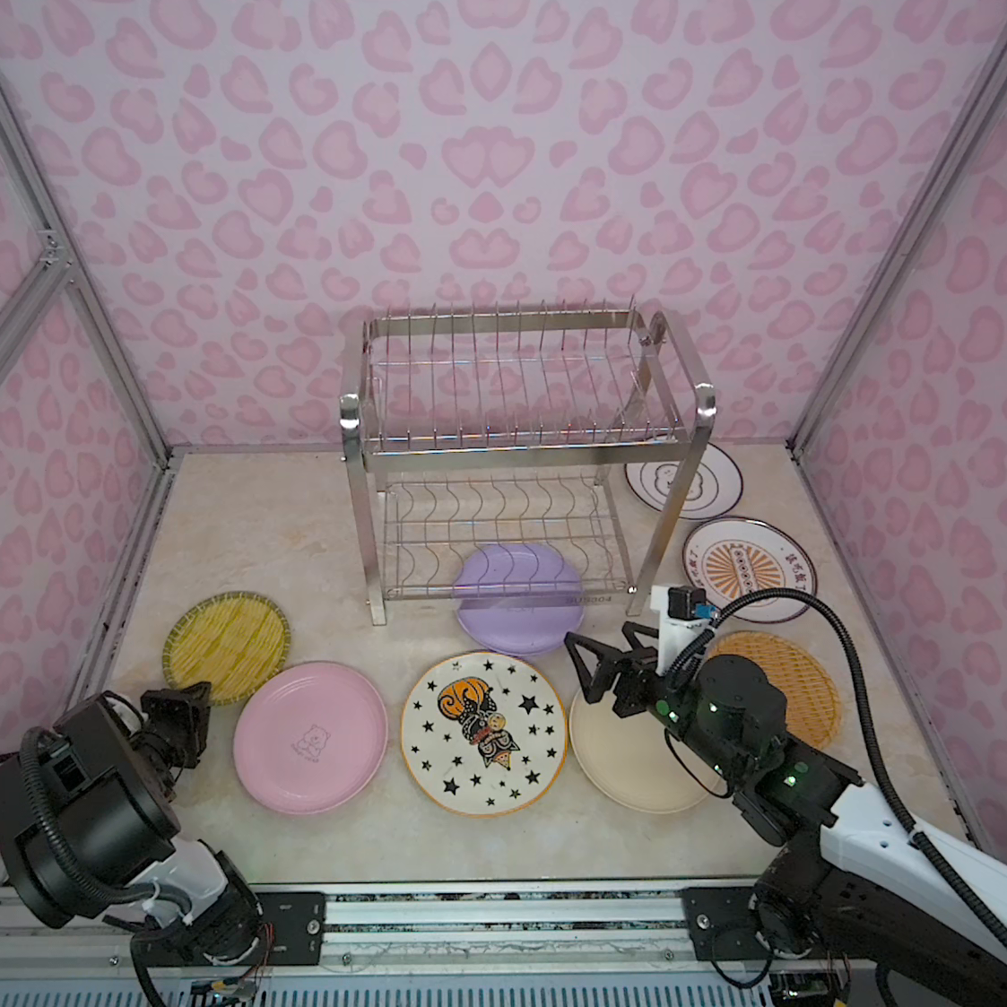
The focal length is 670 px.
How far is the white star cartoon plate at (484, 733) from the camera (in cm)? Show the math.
Opposite edges: (425, 674), (542, 792)
True size ≈ 21.2 cm
Size in the image = √((542 − 425)² + (792 − 674)²) = 166 px
Depth = focal length × true size ÷ size in the image = 670 × 21.2 ÷ 166 = 85.6 cm
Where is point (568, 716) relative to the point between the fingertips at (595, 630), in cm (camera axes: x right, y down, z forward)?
-1.4, 13.0, 9.4
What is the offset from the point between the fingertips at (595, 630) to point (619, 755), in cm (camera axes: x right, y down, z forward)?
4.7, 17.4, 7.6
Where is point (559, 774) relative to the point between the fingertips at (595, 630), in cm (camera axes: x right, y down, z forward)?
-3.1, 19.3, 6.3
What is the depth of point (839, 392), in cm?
114.0
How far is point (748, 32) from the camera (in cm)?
78.4
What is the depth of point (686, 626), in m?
0.671
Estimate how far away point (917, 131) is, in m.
0.859
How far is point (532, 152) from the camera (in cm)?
88.8
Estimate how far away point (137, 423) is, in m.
1.182
